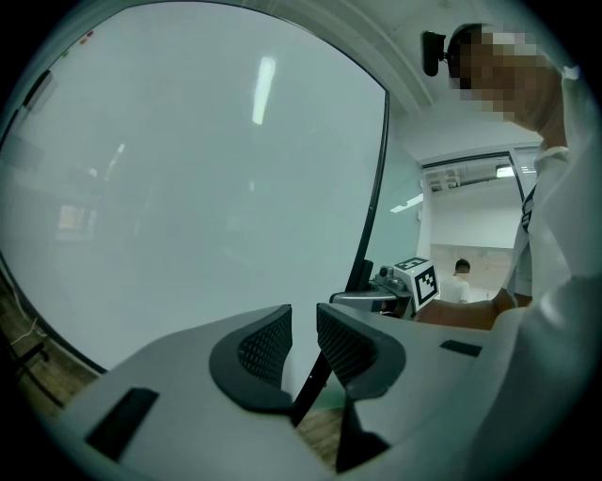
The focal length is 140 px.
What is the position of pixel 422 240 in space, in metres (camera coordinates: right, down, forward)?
(2.035, 0.028, 1.972)

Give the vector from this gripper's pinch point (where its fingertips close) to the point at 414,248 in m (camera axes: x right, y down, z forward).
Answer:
(0.886, 0.027, 0.848)

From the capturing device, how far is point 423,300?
0.596 ft

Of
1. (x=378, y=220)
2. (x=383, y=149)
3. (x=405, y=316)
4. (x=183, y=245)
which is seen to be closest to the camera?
(x=405, y=316)

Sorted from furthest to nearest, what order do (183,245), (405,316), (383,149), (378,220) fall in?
(378,220) > (183,245) > (383,149) > (405,316)

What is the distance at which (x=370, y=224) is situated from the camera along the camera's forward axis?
0.798ft

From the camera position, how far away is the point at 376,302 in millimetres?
193

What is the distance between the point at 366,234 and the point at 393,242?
2.763ft

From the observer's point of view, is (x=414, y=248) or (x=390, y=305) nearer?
(x=390, y=305)

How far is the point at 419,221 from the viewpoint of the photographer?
3.229 ft

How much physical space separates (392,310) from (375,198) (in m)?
0.202

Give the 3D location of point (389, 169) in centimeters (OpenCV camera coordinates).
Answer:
(67.6, -53.1, 92.9)

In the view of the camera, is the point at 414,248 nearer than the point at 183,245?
No

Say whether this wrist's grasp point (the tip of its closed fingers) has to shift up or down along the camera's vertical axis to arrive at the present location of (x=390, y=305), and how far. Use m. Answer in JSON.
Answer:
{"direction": "down", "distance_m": 0.058}

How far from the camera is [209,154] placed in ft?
1.702

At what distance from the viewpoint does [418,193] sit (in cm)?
100.3

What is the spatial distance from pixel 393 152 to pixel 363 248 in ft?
4.021

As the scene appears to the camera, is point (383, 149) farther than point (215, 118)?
No

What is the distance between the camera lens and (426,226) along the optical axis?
2059 millimetres

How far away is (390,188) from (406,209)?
0.714 feet

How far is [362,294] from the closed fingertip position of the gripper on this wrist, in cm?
13.3

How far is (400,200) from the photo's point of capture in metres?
0.934

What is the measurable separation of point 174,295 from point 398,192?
149.1cm

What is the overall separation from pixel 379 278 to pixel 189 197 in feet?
2.359

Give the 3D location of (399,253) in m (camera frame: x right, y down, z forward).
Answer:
(0.708, 0.108, 0.914)

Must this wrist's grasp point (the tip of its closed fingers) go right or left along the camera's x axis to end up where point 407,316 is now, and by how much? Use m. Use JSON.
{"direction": "right", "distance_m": 0.163}

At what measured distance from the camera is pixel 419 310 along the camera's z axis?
0.601ft
